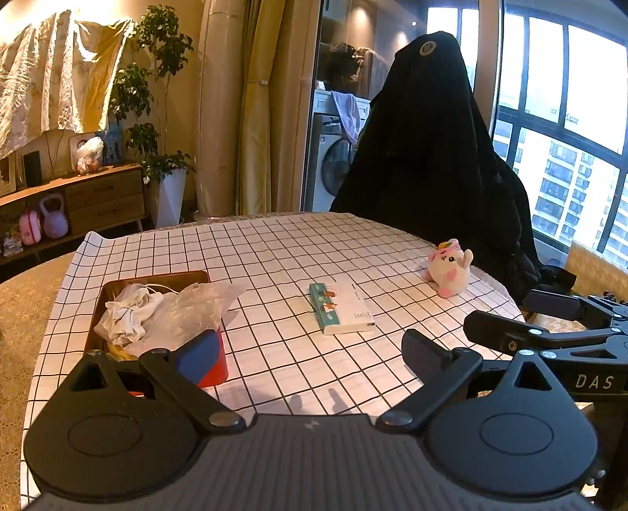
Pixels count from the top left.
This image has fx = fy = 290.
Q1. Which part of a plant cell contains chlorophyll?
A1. The chloroplasts

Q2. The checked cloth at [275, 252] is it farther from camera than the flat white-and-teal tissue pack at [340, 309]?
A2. yes

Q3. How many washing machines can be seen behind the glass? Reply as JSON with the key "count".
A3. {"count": 1}

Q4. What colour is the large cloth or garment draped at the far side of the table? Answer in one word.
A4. Black

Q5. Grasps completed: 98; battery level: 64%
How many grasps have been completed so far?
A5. 98 grasps have been completed so far.

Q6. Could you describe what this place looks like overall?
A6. It looks like a bright living space with a table in the middle, and black gripper parts showing in the foreground. A few small items sit on the table, with a wooden cabinet and a tall leafy plant off to the left. Large windows on the right look out on tall buildings.

